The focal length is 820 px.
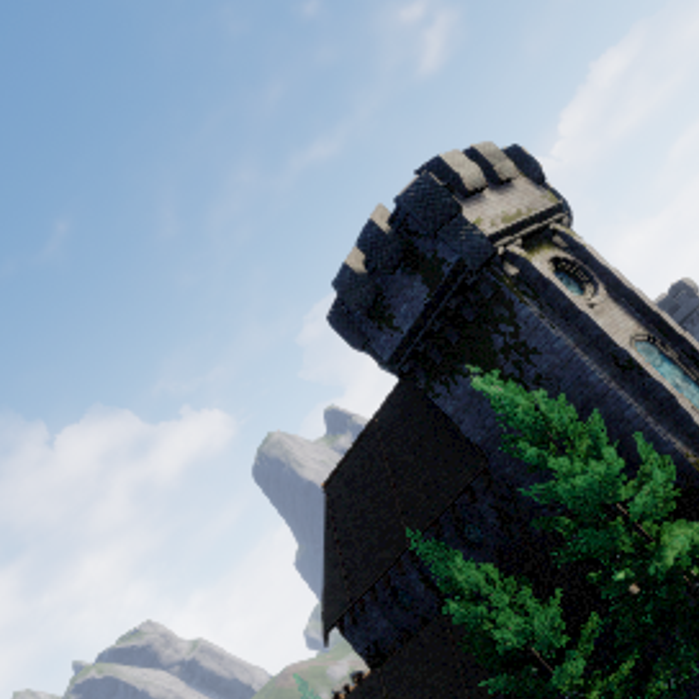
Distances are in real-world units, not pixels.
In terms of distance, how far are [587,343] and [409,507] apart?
11.1m

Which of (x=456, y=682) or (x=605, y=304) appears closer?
(x=605, y=304)

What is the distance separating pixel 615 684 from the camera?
23062mm

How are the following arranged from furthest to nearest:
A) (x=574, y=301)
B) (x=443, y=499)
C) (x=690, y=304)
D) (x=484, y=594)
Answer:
1. (x=690, y=304)
2. (x=443, y=499)
3. (x=574, y=301)
4. (x=484, y=594)

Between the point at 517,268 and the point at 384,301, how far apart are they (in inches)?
201

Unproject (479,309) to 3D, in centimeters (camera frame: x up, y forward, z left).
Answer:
(138, 2890, -451)

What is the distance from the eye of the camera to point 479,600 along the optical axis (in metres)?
25.0

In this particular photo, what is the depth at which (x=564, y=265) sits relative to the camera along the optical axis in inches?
1187

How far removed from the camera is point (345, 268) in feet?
101

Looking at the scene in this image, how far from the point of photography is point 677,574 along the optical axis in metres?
20.2

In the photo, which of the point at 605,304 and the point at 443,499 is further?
the point at 443,499

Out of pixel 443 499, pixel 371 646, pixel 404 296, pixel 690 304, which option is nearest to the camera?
pixel 404 296

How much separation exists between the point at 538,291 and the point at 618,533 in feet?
33.1

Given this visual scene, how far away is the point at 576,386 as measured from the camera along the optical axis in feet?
90.0

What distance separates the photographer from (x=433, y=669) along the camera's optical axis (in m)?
33.1

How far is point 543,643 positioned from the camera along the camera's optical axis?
2338 cm

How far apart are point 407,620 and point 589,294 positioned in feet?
55.5

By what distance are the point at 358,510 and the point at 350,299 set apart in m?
12.1

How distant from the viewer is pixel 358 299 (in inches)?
1218

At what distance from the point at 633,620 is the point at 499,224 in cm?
1366

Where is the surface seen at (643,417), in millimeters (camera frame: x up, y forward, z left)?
(-2161, 26350, -9272)

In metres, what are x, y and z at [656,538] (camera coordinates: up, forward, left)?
(-4.73, 20.87, -7.66)

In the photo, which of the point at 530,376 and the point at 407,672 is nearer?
the point at 530,376
